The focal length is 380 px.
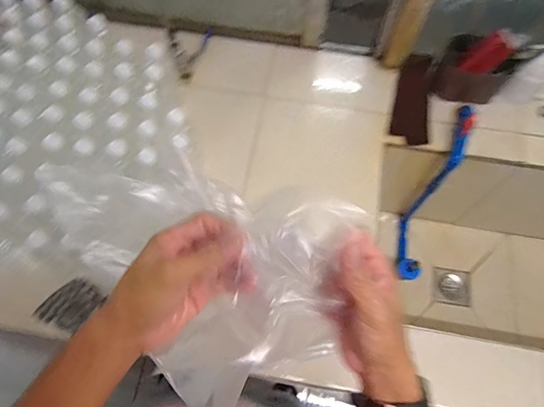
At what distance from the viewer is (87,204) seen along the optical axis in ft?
1.542

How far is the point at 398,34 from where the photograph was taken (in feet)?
2.869

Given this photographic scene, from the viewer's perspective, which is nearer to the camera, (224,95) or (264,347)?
(264,347)

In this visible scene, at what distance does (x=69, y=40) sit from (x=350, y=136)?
61.9 centimetres

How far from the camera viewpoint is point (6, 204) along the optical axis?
2.013 feet

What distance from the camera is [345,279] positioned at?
0.300 m

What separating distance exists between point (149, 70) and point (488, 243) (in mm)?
1064

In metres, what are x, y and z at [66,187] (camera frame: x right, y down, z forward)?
(-0.245, -0.019, 0.459)

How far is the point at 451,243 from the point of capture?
1186 mm

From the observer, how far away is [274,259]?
319 mm

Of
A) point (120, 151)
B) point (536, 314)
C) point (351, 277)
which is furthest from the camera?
point (536, 314)

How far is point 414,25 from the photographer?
854mm

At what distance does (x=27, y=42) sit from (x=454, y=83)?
36.38 inches

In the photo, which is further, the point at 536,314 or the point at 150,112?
the point at 536,314

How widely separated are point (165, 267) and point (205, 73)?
71.5 centimetres

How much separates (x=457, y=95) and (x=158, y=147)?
699 mm

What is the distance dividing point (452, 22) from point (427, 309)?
2.507 ft

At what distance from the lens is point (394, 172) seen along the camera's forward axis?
1.124m

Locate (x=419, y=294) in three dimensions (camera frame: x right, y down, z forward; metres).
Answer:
(0.437, 0.271, 1.137)

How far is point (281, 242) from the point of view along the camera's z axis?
31.6 cm

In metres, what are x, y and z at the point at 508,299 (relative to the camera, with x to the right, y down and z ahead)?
(0.682, 0.276, 1.108)

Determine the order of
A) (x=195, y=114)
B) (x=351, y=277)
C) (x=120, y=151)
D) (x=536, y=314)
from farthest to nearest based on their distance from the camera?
(x=536, y=314)
(x=195, y=114)
(x=120, y=151)
(x=351, y=277)

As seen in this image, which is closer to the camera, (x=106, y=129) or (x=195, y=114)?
(x=106, y=129)
